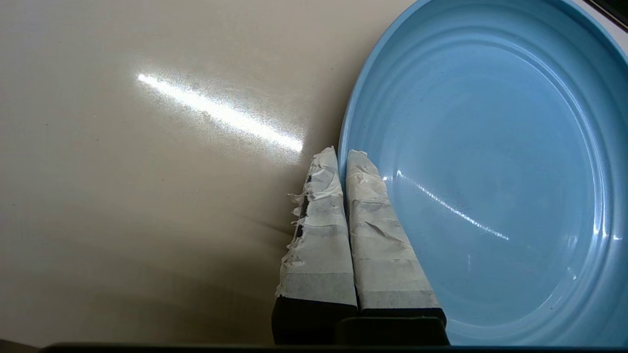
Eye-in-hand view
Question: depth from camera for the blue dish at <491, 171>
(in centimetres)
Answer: 17.4 cm

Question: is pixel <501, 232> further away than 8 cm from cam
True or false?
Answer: true

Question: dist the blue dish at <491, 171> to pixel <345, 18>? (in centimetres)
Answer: 11.4 cm

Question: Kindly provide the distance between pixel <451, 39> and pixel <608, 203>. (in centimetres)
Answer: 13.5 cm

